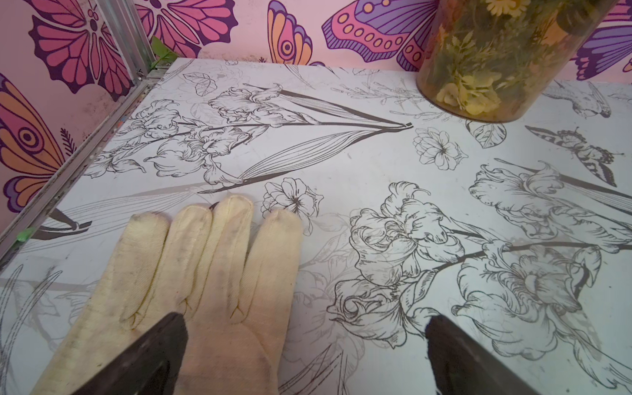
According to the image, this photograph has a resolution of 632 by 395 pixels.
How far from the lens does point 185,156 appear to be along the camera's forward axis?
251 mm

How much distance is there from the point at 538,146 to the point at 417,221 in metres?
0.19

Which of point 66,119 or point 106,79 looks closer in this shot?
point 66,119

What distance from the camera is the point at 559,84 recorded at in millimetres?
381

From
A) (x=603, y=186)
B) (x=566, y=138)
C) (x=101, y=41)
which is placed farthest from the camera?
(x=101, y=41)

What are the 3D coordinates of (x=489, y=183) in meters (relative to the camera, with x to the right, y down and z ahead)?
(0.170, -0.013, 0.250)

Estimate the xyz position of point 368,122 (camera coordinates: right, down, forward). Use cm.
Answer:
(6.2, -8.5, 30.0)

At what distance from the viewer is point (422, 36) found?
374 millimetres

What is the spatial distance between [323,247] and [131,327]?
0.439 ft

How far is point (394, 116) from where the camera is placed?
1.020 feet

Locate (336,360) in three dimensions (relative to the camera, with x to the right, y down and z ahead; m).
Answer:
(0.012, 0.092, 0.155)

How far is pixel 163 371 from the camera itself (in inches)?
3.35

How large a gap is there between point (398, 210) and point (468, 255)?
0.06 meters

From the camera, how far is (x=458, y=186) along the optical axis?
246 millimetres

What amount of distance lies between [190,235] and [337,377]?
0.432 feet

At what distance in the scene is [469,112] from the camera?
0.31 meters

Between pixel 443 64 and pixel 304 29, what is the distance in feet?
0.68

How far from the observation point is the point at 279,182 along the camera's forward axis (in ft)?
0.77

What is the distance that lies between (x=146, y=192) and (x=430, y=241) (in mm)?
251

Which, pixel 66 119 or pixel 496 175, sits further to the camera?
pixel 66 119

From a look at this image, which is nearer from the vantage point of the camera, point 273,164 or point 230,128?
point 273,164

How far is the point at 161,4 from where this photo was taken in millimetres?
362

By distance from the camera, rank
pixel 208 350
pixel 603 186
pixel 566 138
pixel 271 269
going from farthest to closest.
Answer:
pixel 566 138, pixel 603 186, pixel 271 269, pixel 208 350
